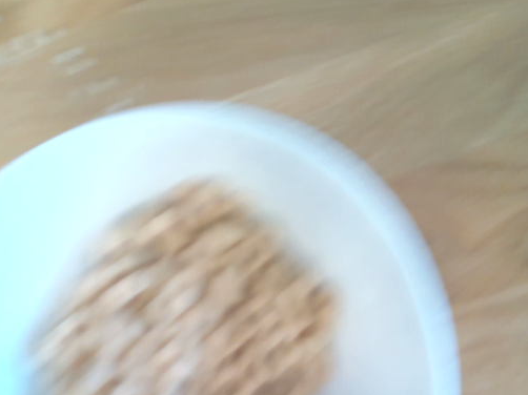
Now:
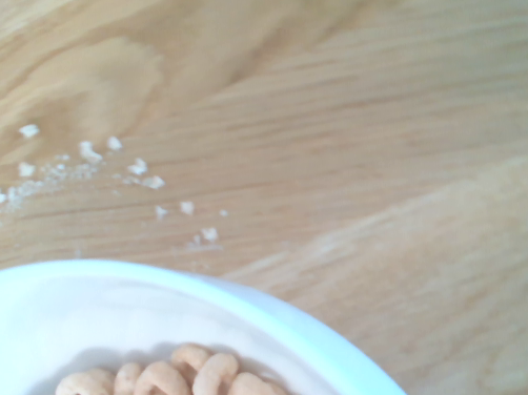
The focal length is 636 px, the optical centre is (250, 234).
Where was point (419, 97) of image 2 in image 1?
[238, 27]
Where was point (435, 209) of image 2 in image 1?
[248, 102]
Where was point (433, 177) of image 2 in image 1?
[247, 81]
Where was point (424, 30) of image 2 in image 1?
out of view
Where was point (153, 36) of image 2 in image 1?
out of view
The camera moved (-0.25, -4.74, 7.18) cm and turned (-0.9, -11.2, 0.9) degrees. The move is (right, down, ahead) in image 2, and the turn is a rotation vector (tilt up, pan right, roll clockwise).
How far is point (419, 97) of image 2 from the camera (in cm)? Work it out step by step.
Same point in image 1: (238, 27)
Lens distortion: small
Without the rotation = (238, 27) rotated by (0.9, 11.2, -0.9) degrees = (360, 12)
Disparity in y = 12 - 97 = -85 px
Pixels from centre = 12 - 234 = -222 px
Depth = (focal length × move down - pixels from centre × move ahead) / disparity = (636 × (-4.74) - (-222) × 7.18) / (-85) = (-3014.64 - (-1593.96)) / (-85) = -1420.68 / (-85) = 16.7 cm
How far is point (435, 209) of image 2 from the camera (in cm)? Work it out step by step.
Same point in image 1: (248, 102)
Lens distortion: small
Without the rotation = (248, 102) rotated by (0.9, 11.2, -0.9) degrees = (372, 88)
Disparity in y = 88 - 209 = -121 px
Pixels from centre = 88 - 234 = -146 px
Depth = (focal length × move down - pixels from centre × move ahead) / disparity = (636 × (-4.74) - (-146) × 7.18) / (-121) = (-3014.64 - (-1048.28)) / (-121) = -1966.36 / (-121) = 16.3 cm
